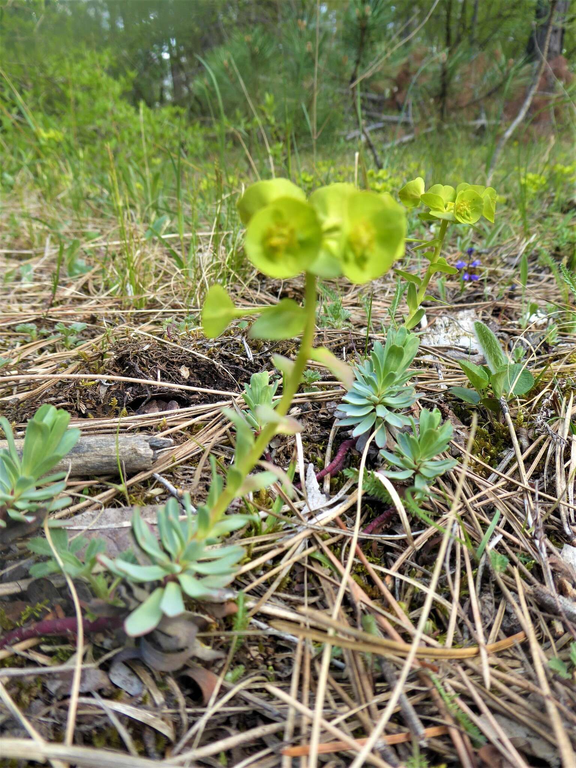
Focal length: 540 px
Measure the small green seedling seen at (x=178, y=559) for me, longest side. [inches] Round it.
2
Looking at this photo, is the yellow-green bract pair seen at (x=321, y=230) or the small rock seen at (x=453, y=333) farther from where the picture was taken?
small rock
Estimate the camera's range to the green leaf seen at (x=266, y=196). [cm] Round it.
13
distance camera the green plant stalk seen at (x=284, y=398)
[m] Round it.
0.14
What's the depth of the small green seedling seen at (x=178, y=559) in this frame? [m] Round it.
0.15
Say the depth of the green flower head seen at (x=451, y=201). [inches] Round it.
9
